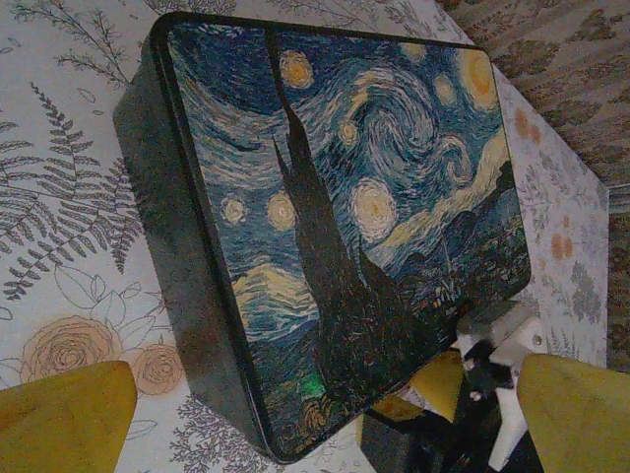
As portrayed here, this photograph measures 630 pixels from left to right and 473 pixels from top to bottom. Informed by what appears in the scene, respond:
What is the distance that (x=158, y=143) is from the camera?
0.498 ft

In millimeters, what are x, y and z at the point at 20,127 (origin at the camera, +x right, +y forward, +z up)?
(-137, 175, 50)

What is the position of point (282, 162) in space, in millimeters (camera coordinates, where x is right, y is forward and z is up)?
(-15, 160, 31)

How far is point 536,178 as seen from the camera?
509 mm

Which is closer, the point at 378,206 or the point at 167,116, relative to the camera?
the point at 167,116

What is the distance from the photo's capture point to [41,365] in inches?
6.84

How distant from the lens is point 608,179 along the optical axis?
2.278 ft

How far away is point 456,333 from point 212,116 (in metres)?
0.178

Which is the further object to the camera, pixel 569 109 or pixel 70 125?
pixel 569 109

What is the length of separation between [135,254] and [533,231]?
1.556ft

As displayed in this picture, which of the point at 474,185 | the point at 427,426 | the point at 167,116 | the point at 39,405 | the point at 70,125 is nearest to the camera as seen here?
the point at 39,405

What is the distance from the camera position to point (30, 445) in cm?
6.4

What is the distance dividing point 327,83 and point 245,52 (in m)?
0.041

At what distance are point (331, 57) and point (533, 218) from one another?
1.384 ft

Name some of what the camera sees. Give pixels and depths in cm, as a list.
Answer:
- box (345,197): 18.0 cm

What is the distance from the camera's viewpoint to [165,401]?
20.5 cm

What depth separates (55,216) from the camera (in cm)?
18.1

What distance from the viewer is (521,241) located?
28.2 centimetres
